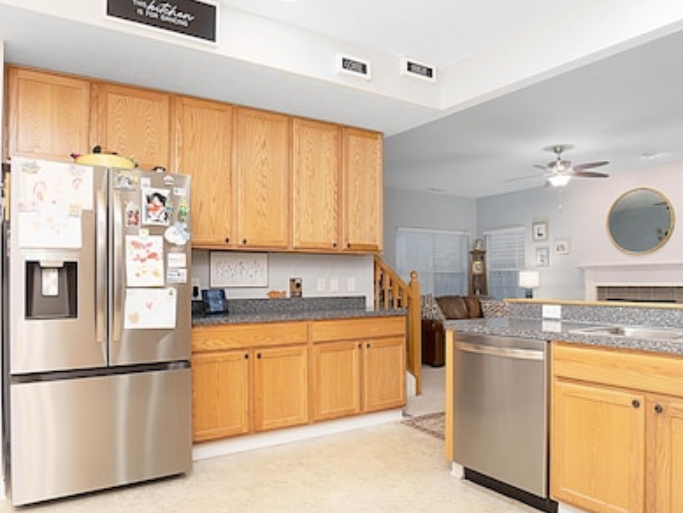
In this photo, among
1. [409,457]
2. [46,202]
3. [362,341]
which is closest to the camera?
[46,202]

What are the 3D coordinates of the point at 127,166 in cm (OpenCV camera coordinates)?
(-125, -52, 304)

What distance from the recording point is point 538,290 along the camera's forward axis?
861cm

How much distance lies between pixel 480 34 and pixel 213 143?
6.43ft

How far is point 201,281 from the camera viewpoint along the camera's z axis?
4001mm

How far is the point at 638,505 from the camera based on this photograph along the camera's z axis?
84.6 inches

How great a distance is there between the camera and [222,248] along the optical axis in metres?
3.80

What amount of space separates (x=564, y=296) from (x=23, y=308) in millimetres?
7597

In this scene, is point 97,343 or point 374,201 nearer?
point 97,343

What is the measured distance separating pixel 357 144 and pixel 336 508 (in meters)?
2.90

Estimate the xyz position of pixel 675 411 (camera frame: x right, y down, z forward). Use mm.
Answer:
(1331, 622, 2051)

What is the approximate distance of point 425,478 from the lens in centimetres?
304

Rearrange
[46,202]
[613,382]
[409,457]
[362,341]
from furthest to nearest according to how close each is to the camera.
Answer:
[362,341]
[409,457]
[46,202]
[613,382]

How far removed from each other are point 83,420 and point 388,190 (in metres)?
6.40

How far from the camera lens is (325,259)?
4623mm

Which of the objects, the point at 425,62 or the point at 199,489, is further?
the point at 425,62

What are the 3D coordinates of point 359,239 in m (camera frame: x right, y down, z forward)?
(0.15, -0.14, 4.46)

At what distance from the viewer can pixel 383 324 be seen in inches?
166

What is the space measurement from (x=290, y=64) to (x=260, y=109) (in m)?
0.74

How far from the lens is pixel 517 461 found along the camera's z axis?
264cm

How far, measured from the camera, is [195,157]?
3.66 m

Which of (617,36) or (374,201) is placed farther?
(374,201)

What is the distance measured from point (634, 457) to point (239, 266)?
298 centimetres
